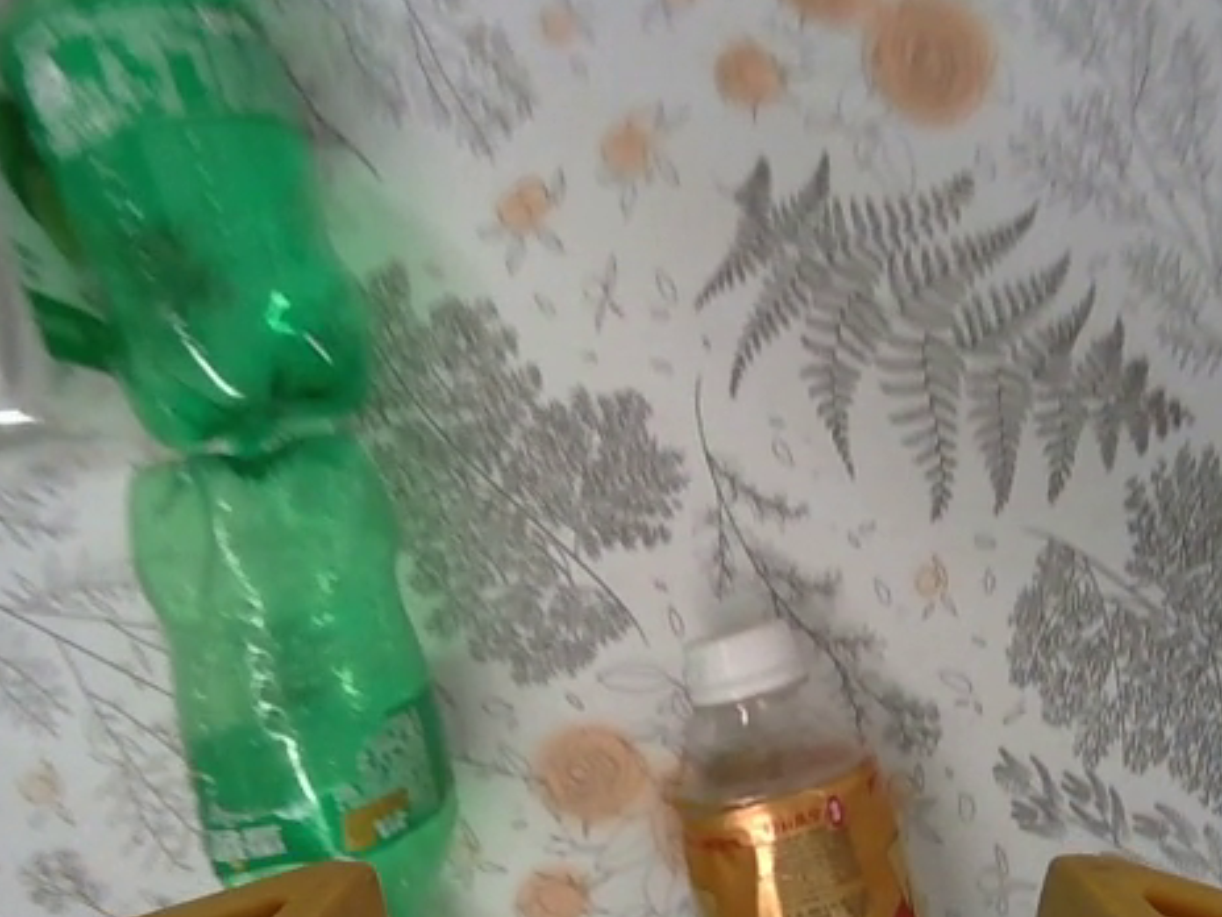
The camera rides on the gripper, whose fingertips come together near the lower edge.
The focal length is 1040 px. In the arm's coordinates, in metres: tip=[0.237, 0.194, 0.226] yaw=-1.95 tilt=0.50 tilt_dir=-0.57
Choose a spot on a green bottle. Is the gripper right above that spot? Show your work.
Green bottle: at (314, 744)
Spot straight below the gripper: (638, 670)
Offset right in the image ≈ -0.078 m
Offset up in the image ≈ -0.010 m
Image right, in the arm's axes = (cos(yaw), sin(yaw)) = (cos(-1.95), sin(-1.95)) = (-0.370, -0.929)
Image up, in the arm's axes = (-sin(yaw), cos(yaw)) = (0.929, -0.370)
Move = offset right × image right + offset up × image up = -0.078 × (-0.370, -0.929) + (-0.010) × (0.929, -0.370) = (0.020, 0.076) m
New position = tip + move = (0.237, 0.194) + (0.020, 0.076) = (0.257, 0.270) m
Distance to move = √(0.020² + 0.076²) = 0.079 m
Lined up (within 0.02 m)? 0.079 ≥ 0.02, so no
